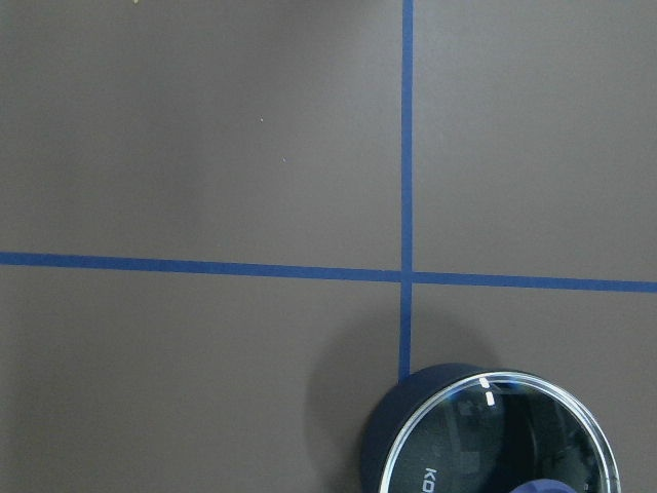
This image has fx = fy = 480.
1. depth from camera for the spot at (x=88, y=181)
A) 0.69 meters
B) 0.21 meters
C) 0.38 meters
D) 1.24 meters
C
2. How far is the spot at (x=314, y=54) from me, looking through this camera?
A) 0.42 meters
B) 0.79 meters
A
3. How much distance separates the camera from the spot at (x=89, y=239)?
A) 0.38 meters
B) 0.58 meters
A
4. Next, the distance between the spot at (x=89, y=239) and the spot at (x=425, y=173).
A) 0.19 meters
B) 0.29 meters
B
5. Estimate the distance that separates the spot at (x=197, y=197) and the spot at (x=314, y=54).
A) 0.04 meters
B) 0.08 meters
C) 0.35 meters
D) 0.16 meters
D
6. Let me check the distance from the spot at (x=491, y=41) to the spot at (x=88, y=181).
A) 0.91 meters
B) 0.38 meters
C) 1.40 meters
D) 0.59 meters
B
